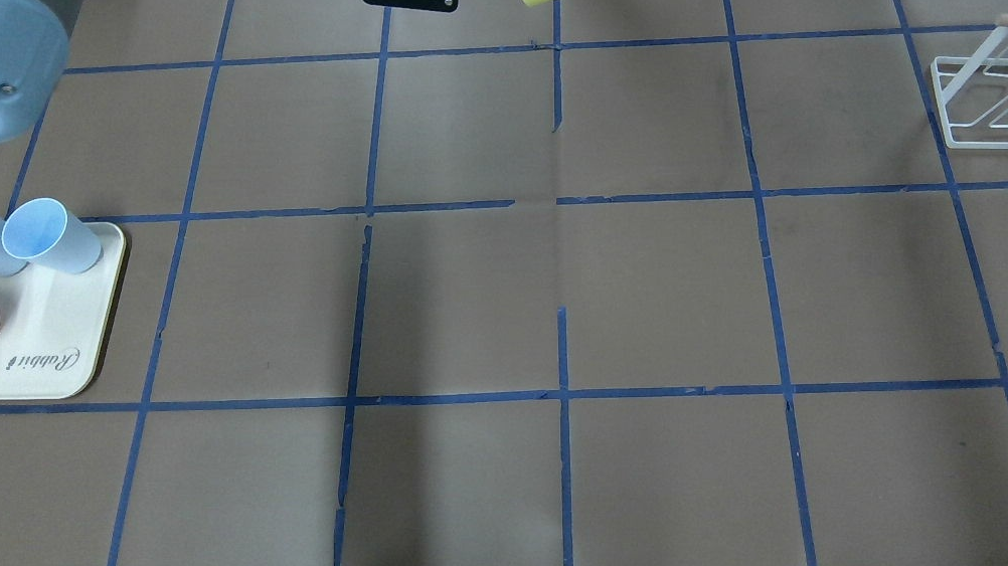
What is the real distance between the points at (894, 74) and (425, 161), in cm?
63.4
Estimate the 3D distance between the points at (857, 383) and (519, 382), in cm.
37.3
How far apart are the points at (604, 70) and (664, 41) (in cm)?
9.8
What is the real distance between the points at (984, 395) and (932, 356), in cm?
6.5
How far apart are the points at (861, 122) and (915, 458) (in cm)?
41.2
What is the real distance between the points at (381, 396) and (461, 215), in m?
0.235
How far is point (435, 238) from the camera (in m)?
0.870
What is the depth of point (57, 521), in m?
0.760
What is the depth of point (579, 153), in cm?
91.0
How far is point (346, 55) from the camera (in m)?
0.995
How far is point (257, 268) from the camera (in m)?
0.869
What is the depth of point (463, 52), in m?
0.987
